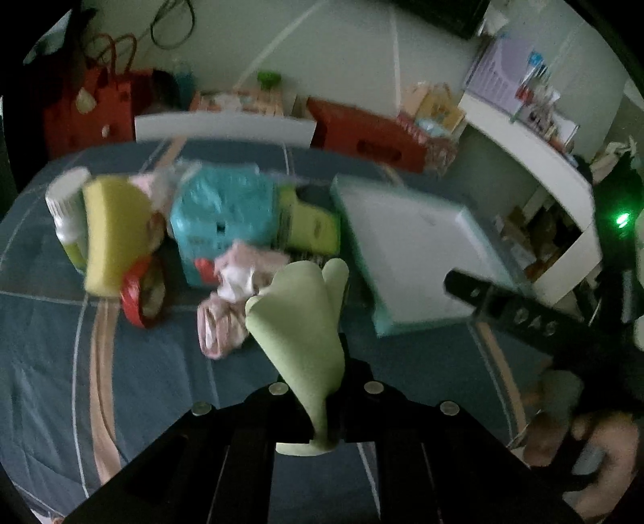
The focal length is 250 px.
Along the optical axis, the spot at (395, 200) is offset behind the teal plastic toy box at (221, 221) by 0.23 metres.
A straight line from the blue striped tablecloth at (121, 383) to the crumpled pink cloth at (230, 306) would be 0.12 metres long.
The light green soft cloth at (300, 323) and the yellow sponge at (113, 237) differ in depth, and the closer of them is the light green soft cloth.
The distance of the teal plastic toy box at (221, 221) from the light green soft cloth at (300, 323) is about 0.11 metres.
